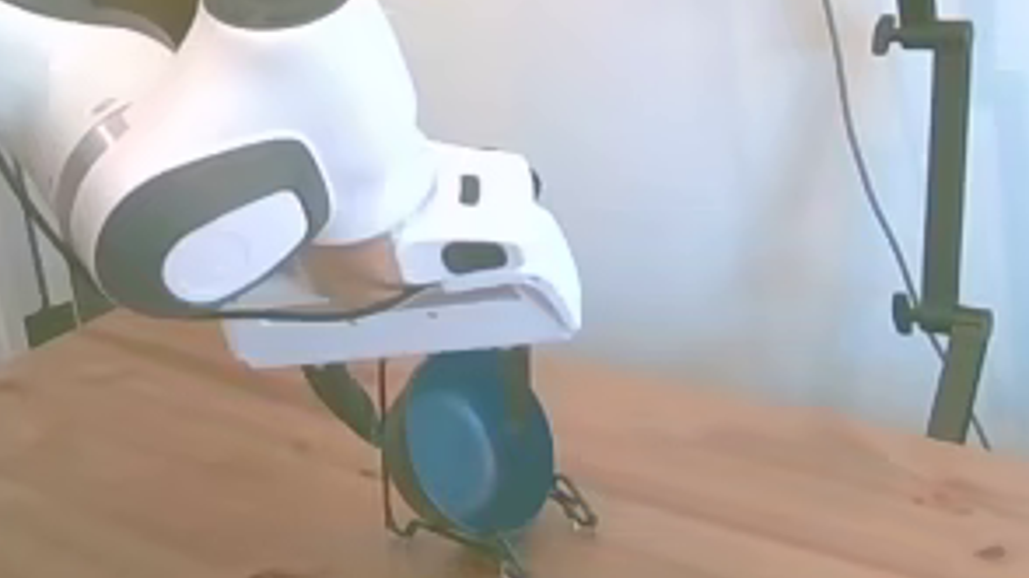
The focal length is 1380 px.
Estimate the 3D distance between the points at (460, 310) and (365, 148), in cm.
14.3
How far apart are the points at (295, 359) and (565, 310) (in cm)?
15.8
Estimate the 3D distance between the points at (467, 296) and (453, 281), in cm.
3.0
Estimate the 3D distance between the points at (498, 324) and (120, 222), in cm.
23.9
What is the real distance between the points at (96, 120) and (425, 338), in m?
0.230
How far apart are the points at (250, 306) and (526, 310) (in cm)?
15.0
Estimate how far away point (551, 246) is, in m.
0.721
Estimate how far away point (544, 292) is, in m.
0.721
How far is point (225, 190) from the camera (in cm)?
60.3
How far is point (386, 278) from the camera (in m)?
0.693
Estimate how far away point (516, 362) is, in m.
0.779
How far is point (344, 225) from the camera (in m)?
0.669
